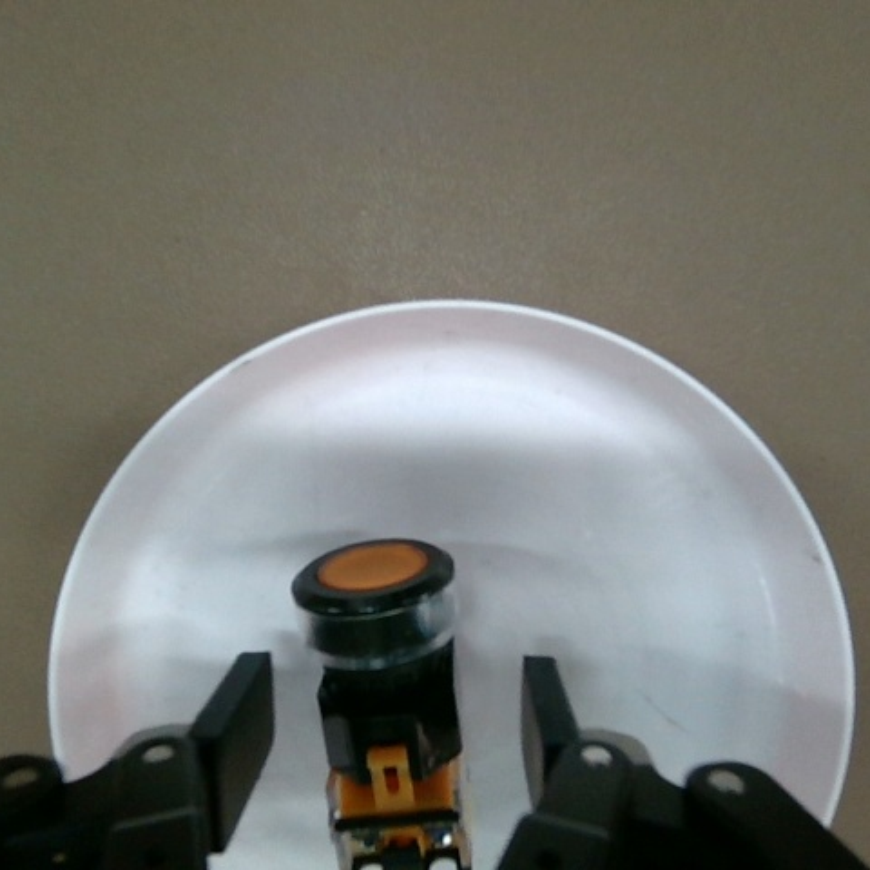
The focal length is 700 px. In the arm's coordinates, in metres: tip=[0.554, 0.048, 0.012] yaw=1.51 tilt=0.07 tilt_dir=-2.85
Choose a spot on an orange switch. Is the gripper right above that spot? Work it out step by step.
Orange switch: at (385, 626)
Going straight down, the gripper lands at: (400, 693)
Error right in the picture: about -0.001 m
Error up in the picture: about 0.025 m
Picture right, in the arm's axes = (cos(yaw), sin(yaw)) = (cos(1.51), sin(1.51)) = (0.061, 0.998)
Picture up, in the arm's axes = (-sin(yaw), cos(yaw)) = (-0.998, 0.061)
Move = error right * picture right + error up * picture up = -0.001 * (0.061, 0.998) + 0.025 * (-0.998, 0.061) = (-0.025, 0.001) m
New position = tip + move = (0.554, 0.048) + (-0.025, 0.001) = (0.529, 0.049) m
Length of the move = sqrt((-0.025)^2 + 0.001^2) = 0.025 m
Lined up (within 0.02 m)? 0.025 >= 0.02, so no
